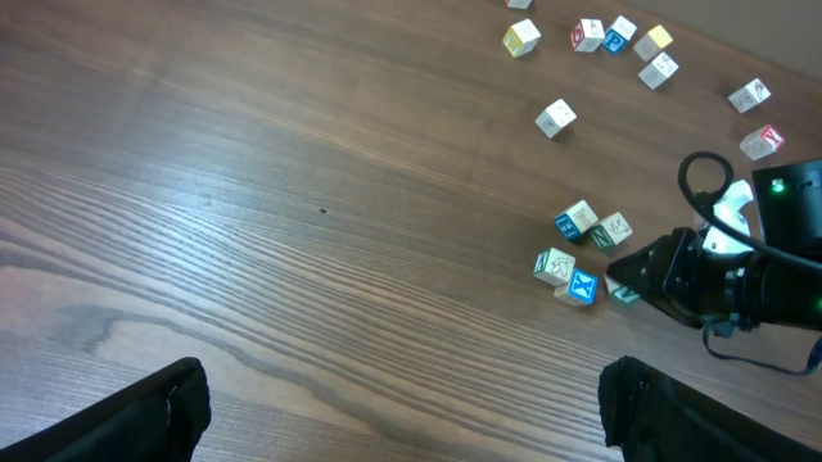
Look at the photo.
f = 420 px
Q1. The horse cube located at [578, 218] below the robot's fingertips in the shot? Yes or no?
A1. No.

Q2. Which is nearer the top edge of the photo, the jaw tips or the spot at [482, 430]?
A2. The jaw tips.

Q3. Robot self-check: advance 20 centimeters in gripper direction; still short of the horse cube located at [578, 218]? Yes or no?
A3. Yes.

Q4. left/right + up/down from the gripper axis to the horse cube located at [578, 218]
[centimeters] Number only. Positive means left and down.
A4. (-18.5, 11.9)

